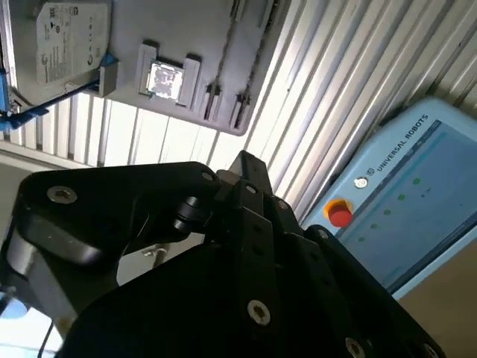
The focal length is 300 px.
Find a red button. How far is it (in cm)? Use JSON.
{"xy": [340, 215], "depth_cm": 37.3}
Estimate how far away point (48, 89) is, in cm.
23.2
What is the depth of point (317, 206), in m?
0.399
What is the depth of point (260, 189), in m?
0.125
